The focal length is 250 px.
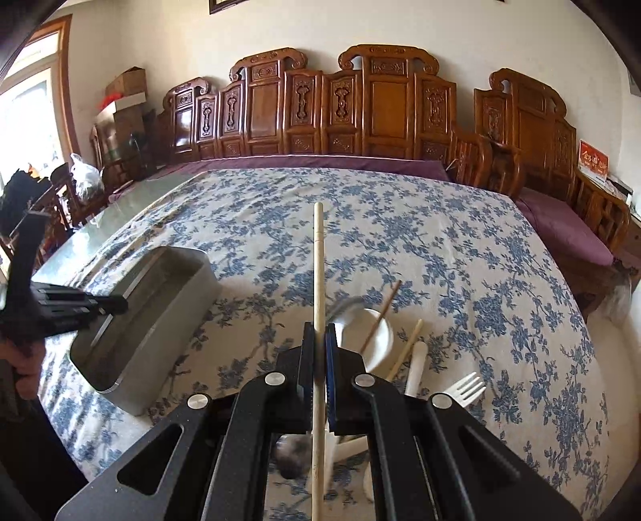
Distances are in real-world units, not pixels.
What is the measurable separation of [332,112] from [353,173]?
76.2cm

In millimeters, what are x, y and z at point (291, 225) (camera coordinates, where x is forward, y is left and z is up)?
(413, 48, 76)

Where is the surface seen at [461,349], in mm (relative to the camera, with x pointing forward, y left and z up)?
(214, -146, -81)

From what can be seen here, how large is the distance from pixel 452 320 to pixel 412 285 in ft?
0.23

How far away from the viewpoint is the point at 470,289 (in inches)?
10.86

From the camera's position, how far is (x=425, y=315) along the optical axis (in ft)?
0.83

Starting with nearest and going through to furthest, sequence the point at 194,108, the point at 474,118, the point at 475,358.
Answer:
the point at 475,358, the point at 474,118, the point at 194,108

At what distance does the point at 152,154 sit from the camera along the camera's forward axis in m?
1.51

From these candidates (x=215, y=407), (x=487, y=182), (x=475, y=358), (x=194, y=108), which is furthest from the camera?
(x=194, y=108)

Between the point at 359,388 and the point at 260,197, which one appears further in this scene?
the point at 260,197

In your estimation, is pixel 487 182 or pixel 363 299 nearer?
pixel 363 299

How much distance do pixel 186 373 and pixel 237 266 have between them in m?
0.17

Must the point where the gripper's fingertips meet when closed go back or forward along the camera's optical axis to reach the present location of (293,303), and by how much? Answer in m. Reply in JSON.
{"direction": "forward", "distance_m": 0.150}

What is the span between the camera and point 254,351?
0.23 meters

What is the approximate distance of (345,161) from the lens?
3.449ft

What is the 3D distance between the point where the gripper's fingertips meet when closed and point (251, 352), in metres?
0.13

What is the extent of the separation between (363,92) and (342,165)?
1.516 ft

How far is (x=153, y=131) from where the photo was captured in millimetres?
1458

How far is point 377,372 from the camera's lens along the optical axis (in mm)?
208

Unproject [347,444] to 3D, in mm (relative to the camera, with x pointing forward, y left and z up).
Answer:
(150, -21, -129)

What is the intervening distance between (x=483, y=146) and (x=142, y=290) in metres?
0.86

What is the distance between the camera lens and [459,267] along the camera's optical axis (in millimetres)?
309

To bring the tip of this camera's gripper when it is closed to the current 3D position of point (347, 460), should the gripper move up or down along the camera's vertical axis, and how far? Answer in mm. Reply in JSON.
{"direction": "down", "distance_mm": 110}

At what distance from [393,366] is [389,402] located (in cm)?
15.9

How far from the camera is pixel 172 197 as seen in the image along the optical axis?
1.958 ft

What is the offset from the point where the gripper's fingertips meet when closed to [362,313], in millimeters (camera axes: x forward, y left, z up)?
(107, -41, -5)
